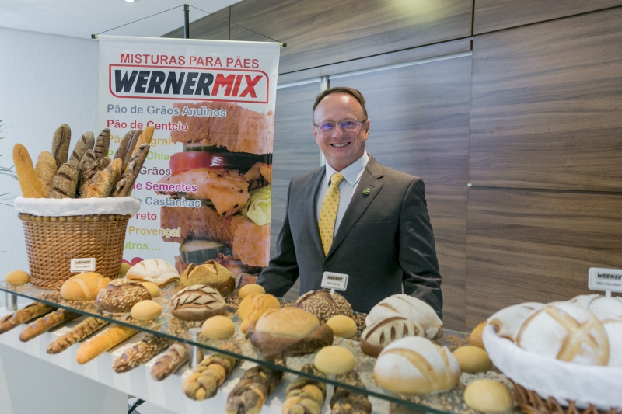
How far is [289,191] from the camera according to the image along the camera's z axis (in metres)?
2.21

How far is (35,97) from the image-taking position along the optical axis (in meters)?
4.89

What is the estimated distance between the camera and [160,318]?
98 centimetres

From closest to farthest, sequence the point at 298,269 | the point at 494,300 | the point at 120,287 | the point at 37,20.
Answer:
the point at 120,287 → the point at 298,269 → the point at 494,300 → the point at 37,20

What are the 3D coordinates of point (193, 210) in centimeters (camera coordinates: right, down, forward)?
(-67, 2, 269)

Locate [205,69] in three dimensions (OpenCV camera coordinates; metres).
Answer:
(-0.61, -0.79, 2.70)

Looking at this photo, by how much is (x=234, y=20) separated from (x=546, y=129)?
2.82 metres

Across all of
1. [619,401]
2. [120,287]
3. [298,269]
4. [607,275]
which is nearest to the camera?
[619,401]

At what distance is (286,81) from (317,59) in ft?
1.30

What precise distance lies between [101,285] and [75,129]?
464 cm

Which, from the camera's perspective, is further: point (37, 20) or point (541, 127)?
point (37, 20)

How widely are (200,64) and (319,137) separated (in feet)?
3.64

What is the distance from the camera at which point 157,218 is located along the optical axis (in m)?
2.74

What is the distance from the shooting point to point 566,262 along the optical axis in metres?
2.31

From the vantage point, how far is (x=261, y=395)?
79cm

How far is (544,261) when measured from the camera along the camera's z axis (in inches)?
93.8

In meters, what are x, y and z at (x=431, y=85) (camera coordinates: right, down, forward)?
(0.74, -0.75, 2.87)

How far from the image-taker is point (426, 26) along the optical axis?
9.20 feet

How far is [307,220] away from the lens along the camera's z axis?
6.55 ft

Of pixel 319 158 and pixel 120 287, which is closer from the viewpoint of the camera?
pixel 120 287

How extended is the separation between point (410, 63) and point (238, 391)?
8.51 feet

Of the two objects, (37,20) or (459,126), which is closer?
(459,126)

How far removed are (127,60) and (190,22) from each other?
2.02 m
